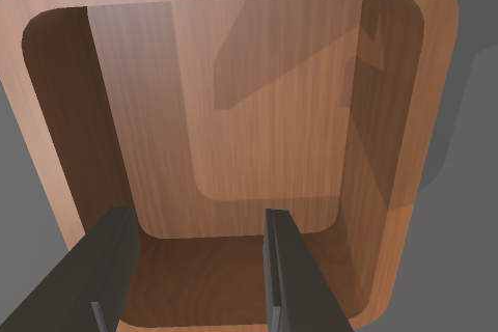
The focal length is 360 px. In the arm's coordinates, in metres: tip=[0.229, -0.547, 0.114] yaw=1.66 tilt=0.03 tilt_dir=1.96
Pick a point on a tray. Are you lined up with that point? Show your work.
Tray: at (232, 113)
Going straight down, the gripper lands at: (208, 148)
Offset right in the image ≈ 0.009 m
Offset up in the image ≈ 0.016 m
Image right, in the arm's axes = (cos(yaw), sin(yaw)) = (cos(1.66), sin(1.66)) = (-0.089, 0.996)
Image up, in the arm's axes = (-sin(yaw), cos(yaw)) = (-0.996, -0.089)
Move = offset right · image right + offset up · image up = 0.009 · (-0.089, 0.996) + 0.016 · (-0.996, -0.089) = (-0.017, 0.008) m
New position = tip + move = (0.229, -0.547) + (-0.017, 0.008) = (0.212, -0.539) m
Distance to move = √((-0.017)² + 0.008²) = 0.019 m
Lined up (within 0.02 m)? 0.019 < 0.02, so yes
